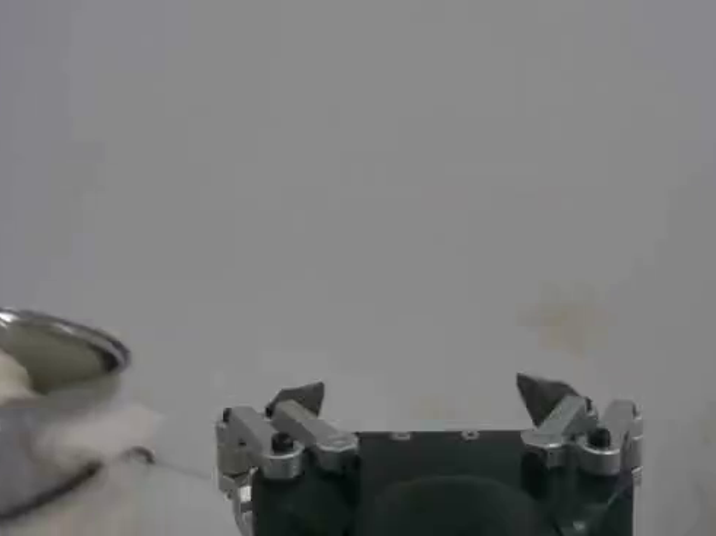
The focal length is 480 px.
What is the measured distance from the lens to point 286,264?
66.4 cm

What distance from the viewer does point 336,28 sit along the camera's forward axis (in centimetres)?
66.0

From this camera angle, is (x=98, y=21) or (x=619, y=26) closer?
(x=619, y=26)

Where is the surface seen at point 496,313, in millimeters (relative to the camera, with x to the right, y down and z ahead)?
(182, 60, 617)

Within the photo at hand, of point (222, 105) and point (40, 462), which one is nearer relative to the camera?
point (40, 462)

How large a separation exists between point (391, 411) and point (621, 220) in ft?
1.280

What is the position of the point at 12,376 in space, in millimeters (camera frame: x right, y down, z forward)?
(-309, 98, 460)

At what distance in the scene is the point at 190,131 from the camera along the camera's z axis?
2.262 feet

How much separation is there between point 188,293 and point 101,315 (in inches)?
5.14

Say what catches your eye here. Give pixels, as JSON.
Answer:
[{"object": "steamer", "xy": [10, 393]}]

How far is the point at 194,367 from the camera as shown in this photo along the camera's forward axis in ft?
2.235

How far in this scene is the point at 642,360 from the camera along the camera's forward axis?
587 millimetres

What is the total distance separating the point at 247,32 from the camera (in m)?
0.683

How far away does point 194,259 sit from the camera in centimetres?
68.6

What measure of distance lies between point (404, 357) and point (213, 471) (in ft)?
1.006

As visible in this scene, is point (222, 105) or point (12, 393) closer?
point (12, 393)

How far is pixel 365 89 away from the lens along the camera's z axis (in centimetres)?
64.9

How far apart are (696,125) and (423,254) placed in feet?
1.265
